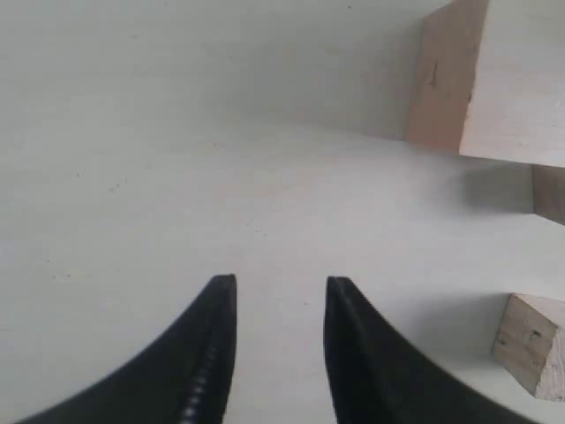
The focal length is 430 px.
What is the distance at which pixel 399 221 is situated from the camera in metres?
0.298

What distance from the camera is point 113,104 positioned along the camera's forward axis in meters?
0.275

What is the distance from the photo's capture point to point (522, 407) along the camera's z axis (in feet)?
1.084

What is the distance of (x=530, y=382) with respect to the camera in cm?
27.7

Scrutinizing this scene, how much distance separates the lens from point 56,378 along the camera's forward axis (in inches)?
12.22

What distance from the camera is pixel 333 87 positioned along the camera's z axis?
0.277m

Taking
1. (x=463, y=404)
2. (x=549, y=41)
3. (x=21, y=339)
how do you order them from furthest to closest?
(x=21, y=339) > (x=549, y=41) > (x=463, y=404)

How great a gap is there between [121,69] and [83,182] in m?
0.077

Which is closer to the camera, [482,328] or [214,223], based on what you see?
[214,223]

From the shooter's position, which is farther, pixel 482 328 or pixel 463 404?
pixel 482 328

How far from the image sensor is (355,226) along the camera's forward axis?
0.297 meters

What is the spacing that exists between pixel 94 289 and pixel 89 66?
14.7cm

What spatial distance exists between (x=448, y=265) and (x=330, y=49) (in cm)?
16.8

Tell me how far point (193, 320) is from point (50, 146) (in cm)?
23.5

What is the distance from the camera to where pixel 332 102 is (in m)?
0.279

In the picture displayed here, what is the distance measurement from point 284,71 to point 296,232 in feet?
0.350

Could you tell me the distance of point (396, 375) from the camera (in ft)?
0.237

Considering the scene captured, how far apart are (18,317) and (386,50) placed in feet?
0.991

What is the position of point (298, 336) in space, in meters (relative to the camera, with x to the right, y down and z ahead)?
(0.013, 0.103, 0.312)

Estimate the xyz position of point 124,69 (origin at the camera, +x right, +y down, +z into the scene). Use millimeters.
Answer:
(-97, -76, 272)

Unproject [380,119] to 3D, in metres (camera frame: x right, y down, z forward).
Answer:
(0.065, -0.047, 0.283)

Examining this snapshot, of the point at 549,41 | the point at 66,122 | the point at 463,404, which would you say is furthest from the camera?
the point at 66,122
